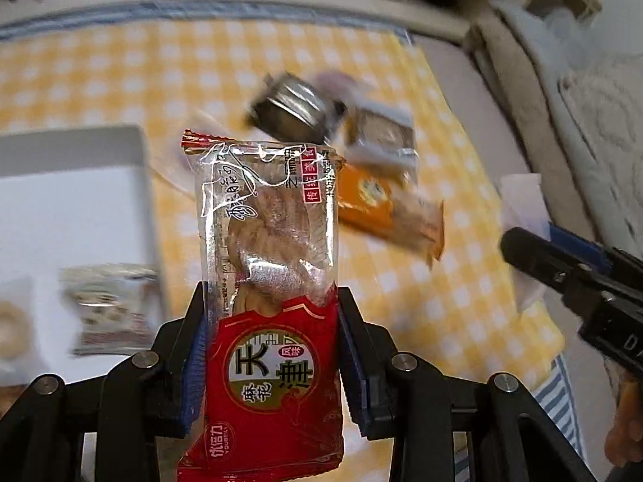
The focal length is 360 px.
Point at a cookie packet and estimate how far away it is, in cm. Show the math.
Position in the image: (267, 205)
Endpoints: (206, 309), (337, 311)
Apparent span = √((337 − 206)² + (311 − 309)²) = 131 px
Physical span ≈ 3.9 cm
Depth = focal length × physical span / apparent span = 360 × 3.9 / 131 = 10.7 cm
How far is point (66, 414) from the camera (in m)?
0.061
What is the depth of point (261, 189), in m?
0.109
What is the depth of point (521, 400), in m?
0.058
